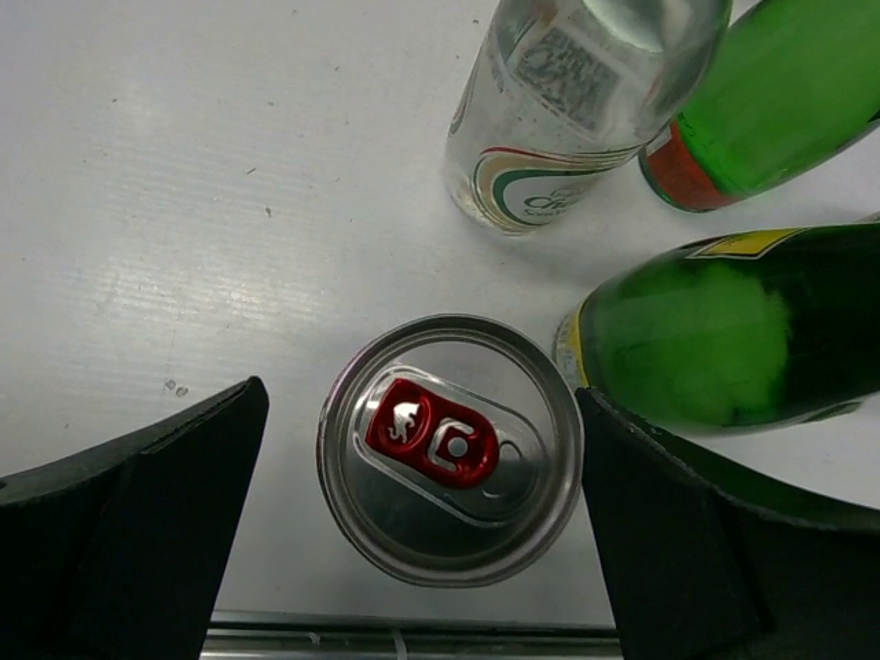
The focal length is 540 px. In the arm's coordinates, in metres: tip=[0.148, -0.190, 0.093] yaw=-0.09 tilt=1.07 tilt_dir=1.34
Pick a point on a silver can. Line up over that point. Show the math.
Silver can: pixel (450, 429)
Where the gripper would land: (416, 397)
Offset right in the picture ≈ -0.003 m
Offset up in the picture ≈ -0.008 m
Picture right, in the arm's axes = (cos(yaw), sin(yaw)) = (cos(-0.09), sin(-0.09)) = (0.996, -0.090)
Picture up, in the arm's axes = (-sin(yaw), cos(yaw)) = (0.090, 0.996)
Move = offset right · picture right + offset up · picture up = -0.003 · (0.996, -0.090) + (-0.008) · (0.090, 0.996) = (-0.004, -0.008) m
Goal = tip + move = (0.148, -0.190) + (-0.004, -0.008) = (0.144, -0.198) m
Length of the move = √((-0.004)² + (-0.008)²) = 0.009 m
Lined up to begin with (within 0.02 m)? 0.009 < 0.02, so yes
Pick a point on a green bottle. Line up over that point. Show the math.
Green bottle: pixel (740, 330)
Where the gripper would land: (416, 397)
Offset right in the picture ≈ 0.084 m
Offset up in the picture ≈ 0.018 m
Picture right, in the arm's axes = (cos(yaw), sin(yaw)) = (cos(-0.09), sin(-0.09)) = (0.996, -0.090)
Picture up, in the arm's axes = (-sin(yaw), cos(yaw)) = (0.090, 0.996)
Move = offset right · picture right + offset up · picture up = 0.084 · (0.996, -0.090) + 0.018 · (0.090, 0.996) = (0.085, 0.010) m
Goal = tip + move = (0.148, -0.190) + (0.085, 0.010) = (0.233, -0.180) m
Length of the move = √(0.085² + 0.010²) = 0.086 m
Lined up to begin with (within 0.02 m)? 0.086 ≥ 0.02, so no
